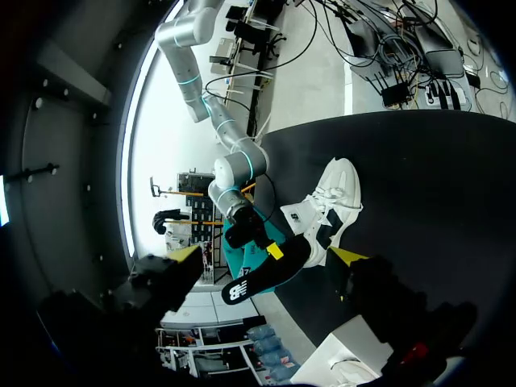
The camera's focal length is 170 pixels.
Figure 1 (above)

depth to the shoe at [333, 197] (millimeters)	324
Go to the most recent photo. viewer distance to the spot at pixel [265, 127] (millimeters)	2781
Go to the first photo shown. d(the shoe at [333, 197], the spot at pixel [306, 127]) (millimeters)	305
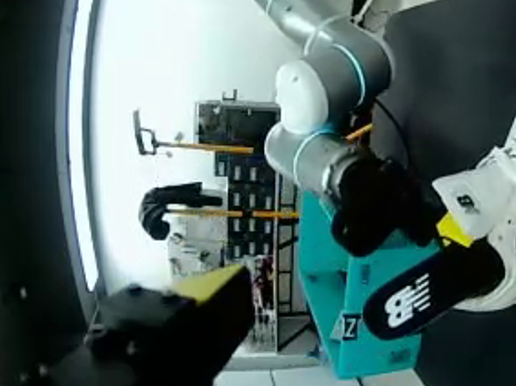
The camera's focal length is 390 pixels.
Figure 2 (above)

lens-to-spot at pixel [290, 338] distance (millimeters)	3676
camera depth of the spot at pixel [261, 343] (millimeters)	3543
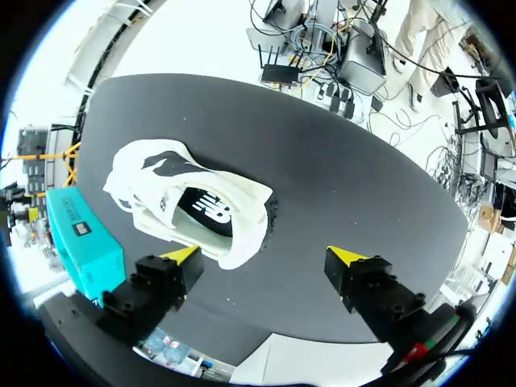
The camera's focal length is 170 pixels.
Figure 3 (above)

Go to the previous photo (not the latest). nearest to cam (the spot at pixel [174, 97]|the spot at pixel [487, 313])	spot at pixel [487, 313]
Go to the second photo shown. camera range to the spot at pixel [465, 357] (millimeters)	492
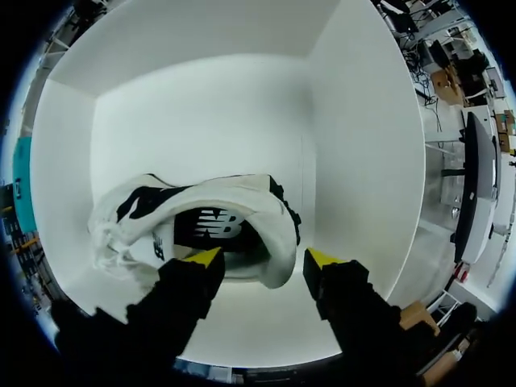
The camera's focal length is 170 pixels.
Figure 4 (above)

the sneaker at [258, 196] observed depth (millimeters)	130
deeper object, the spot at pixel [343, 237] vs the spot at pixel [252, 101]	spot at pixel [252, 101]
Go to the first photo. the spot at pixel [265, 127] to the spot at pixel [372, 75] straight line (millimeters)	2204
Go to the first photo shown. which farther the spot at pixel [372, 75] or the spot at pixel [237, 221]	spot at pixel [372, 75]
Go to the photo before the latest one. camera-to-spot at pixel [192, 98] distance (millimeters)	230
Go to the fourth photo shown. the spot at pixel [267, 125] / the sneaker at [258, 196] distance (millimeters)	97
